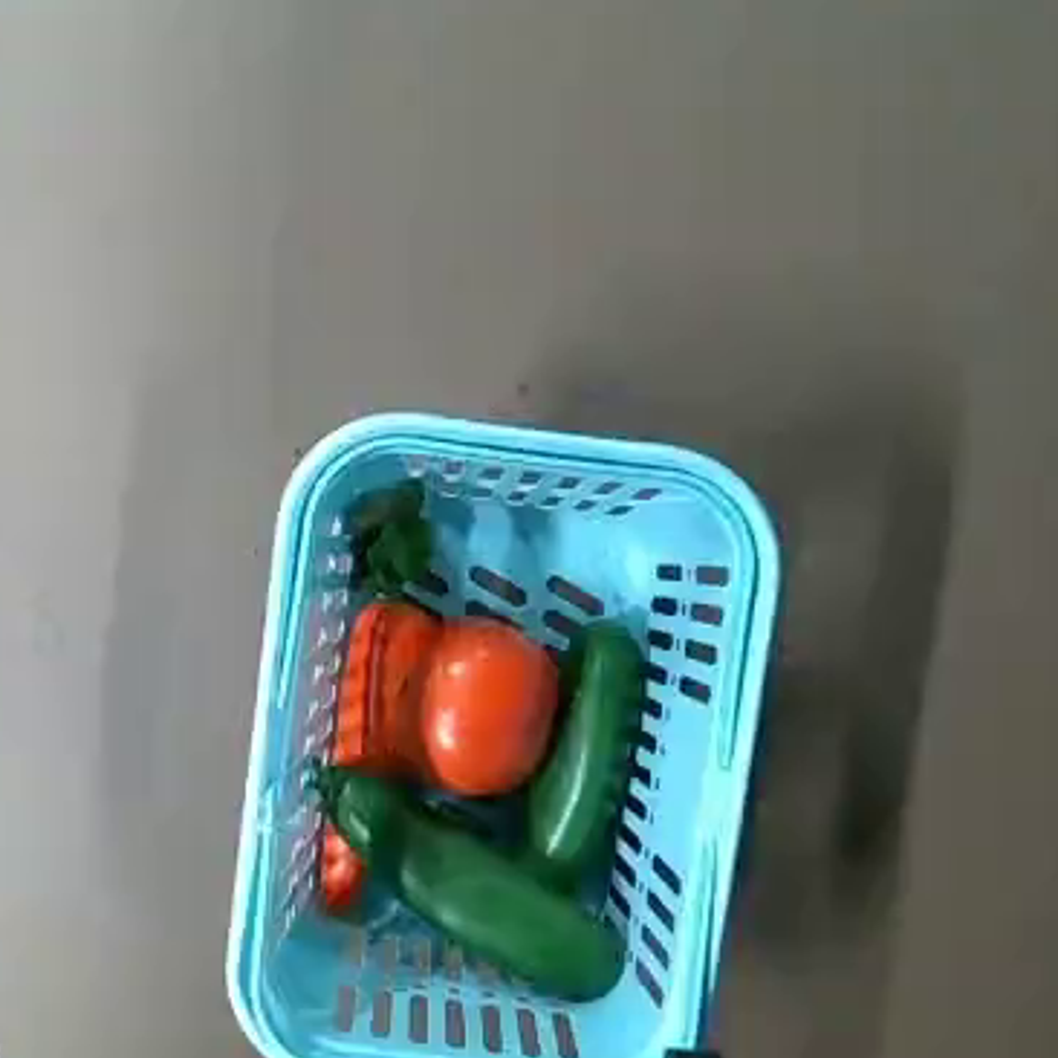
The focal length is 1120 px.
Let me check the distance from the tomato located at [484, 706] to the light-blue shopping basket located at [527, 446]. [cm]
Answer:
Around 13.9 centimetres
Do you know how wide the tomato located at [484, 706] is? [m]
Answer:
Around 0.066 metres
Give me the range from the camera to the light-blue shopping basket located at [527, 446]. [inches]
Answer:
Around 17.2 inches
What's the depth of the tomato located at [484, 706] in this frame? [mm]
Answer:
Around 527 millimetres
